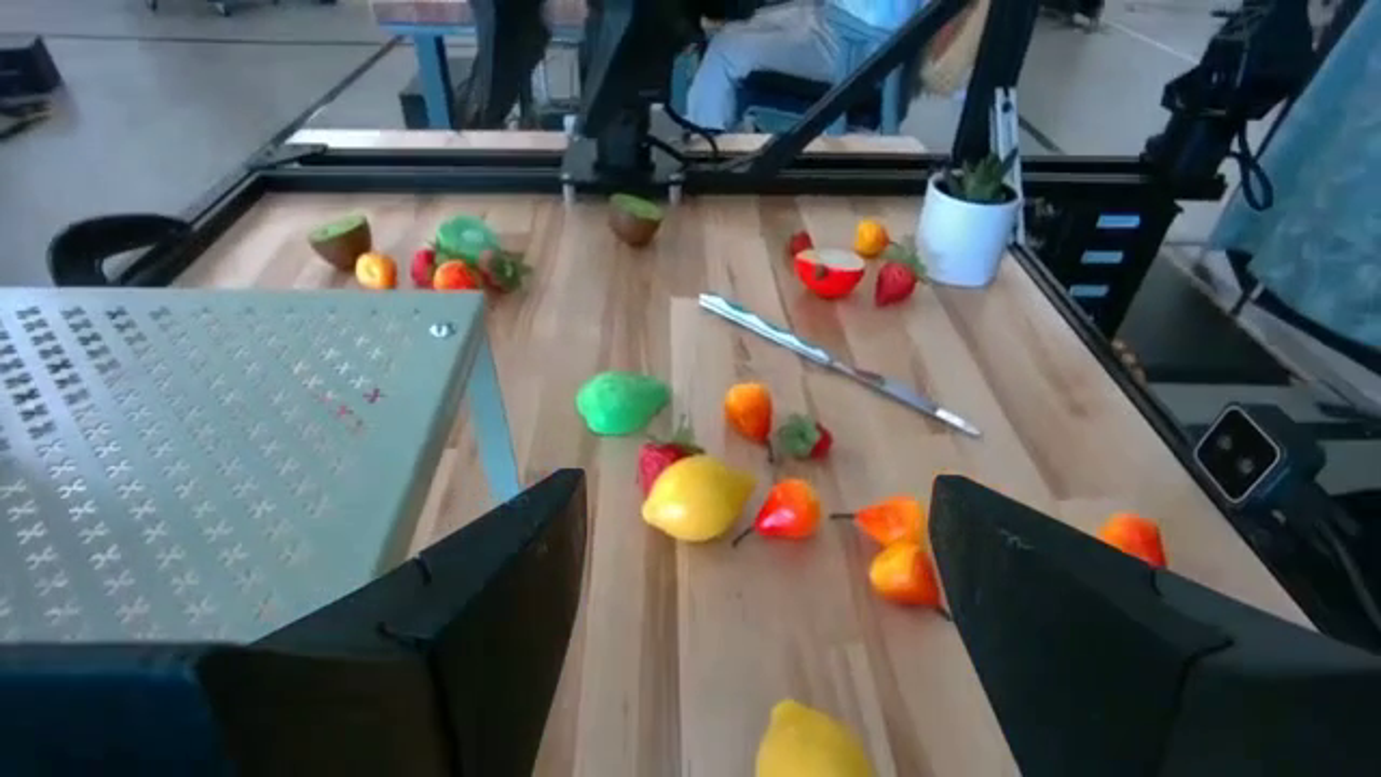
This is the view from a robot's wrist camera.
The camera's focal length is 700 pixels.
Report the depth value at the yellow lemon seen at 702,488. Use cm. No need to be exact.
It's about 36 cm away.
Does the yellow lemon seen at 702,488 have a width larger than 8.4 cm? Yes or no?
no
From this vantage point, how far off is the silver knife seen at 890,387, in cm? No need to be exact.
Close to 48 cm.
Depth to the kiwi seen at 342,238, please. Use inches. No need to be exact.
Approximately 22 in.
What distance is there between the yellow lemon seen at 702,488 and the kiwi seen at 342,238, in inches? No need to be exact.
Looks like 16 in.
